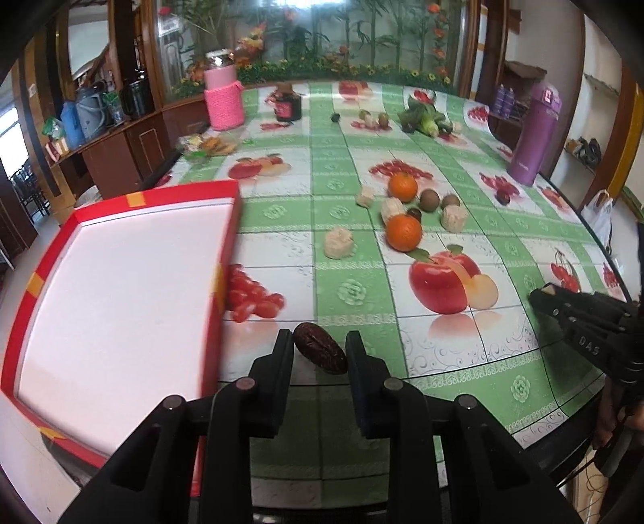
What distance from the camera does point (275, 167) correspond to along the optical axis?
0.313 metres

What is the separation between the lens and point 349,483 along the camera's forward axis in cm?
10.1

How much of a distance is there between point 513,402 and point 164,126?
5.498 ft

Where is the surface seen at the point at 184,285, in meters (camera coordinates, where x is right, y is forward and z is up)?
(-0.109, 0.179, -0.011)

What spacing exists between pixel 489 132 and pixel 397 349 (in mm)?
763

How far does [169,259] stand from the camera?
0.644 ft

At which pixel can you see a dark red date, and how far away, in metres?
(320, 354), 0.129 metres

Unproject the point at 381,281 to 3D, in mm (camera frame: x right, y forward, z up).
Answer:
(48, 191, -7)

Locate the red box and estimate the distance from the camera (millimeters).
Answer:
[226,258], 181 millimeters

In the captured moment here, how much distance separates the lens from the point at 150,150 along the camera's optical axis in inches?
42.19

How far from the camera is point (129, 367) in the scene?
13.1 centimetres

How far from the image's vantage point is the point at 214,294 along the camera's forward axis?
0.487ft

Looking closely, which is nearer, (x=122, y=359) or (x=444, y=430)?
(x=444, y=430)

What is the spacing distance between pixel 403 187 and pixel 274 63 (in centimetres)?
131.1

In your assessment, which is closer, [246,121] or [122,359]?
[122,359]

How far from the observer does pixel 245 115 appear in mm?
513

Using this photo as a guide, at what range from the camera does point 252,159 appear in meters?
0.333

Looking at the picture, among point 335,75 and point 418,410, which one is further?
point 335,75

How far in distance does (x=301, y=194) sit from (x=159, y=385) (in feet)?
0.759
